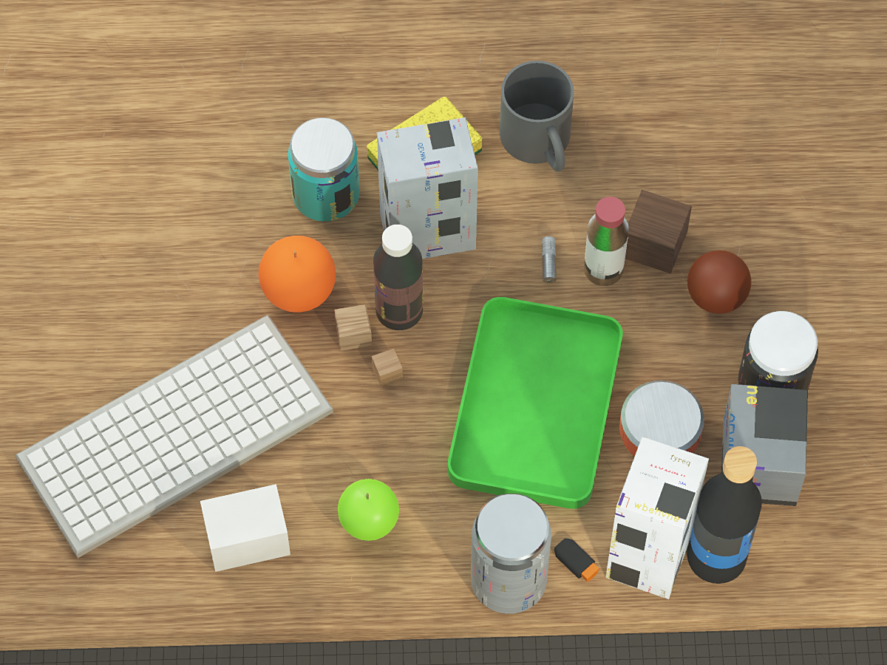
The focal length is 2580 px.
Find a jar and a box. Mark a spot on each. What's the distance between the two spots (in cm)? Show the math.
Jar: pixel (324, 169), depth ≈ 268.0 cm
Box: pixel (430, 185), depth ≈ 261.6 cm
Offset across the image ≈ 11.3 cm
Depth offset = 268.0 − 261.6 = 6.4 cm
Straight-line distance = √(offset across the image² + depth offset²) = √(11.3² + 6.4²) = 13.0 cm
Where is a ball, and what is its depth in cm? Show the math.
Location: (719, 281)
Opposite edges: (687, 282), (750, 282)
Span in the image = 750 − 687 = 63 px
True span ≈ 6.5 cm
Depth = focal length × true span / span in the image = 2580 × 6.5 / 63 = 266.2 cm
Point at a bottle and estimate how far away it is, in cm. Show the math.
Location: (398, 279)
Opposite edges: (374, 277), (422, 277)
Span in the image = 422 − 374 = 48 px
True span ≈ 4.9 cm
Depth = focal length × true span / span in the image = 2580 × 4.9 / 48 = 263.4 cm
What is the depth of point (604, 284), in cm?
273.4
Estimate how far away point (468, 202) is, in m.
2.664
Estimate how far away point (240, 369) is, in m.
2.672
